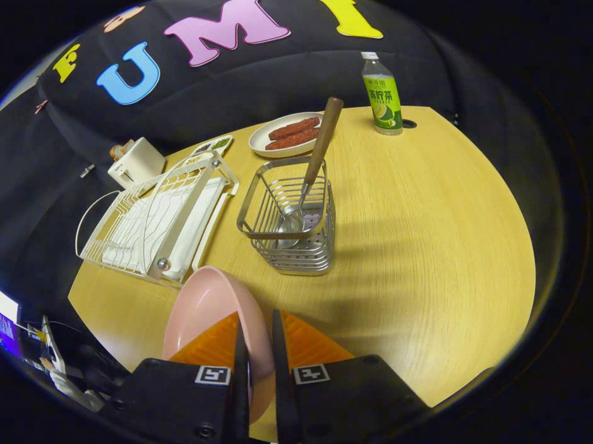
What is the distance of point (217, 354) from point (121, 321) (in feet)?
1.195

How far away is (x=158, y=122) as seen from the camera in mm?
589

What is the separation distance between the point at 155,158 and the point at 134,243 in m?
0.379

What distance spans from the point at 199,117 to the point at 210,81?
0.177 m

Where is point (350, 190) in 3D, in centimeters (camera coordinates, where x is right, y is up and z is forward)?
(7.9, 5.2, 28.9)

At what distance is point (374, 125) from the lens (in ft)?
1.210

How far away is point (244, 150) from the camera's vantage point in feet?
1.580

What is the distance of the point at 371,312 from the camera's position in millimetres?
175

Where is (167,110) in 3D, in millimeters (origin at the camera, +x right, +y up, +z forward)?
(-452, 495, 551)

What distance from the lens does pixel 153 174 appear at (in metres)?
0.520

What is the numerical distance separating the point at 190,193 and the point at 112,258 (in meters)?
0.376

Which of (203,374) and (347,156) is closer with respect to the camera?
(203,374)

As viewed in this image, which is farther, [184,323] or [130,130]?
[130,130]

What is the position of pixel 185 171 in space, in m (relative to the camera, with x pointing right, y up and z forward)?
(-0.215, 0.120, 0.356)

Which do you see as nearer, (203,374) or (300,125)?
(203,374)

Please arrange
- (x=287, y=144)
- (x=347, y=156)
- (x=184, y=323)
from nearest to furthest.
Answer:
(x=184, y=323) < (x=347, y=156) < (x=287, y=144)

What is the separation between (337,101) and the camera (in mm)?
143

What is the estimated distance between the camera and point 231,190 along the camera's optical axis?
37.5cm

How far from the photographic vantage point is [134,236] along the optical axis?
39.0cm

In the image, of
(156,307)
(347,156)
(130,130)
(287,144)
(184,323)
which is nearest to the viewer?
(184,323)

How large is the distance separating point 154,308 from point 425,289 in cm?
37.7

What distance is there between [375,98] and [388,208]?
0.810 ft

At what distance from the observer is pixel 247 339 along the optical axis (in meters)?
0.092
